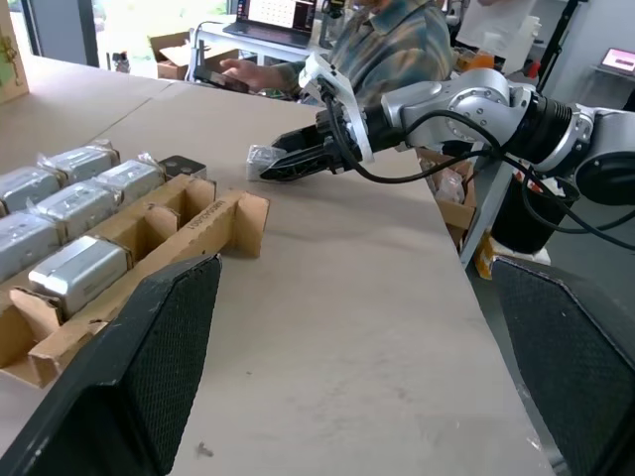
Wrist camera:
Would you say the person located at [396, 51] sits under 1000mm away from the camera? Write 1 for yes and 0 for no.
1
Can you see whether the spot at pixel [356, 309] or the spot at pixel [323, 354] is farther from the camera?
the spot at pixel [356, 309]
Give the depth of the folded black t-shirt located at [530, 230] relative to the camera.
no folded black t-shirt in this image
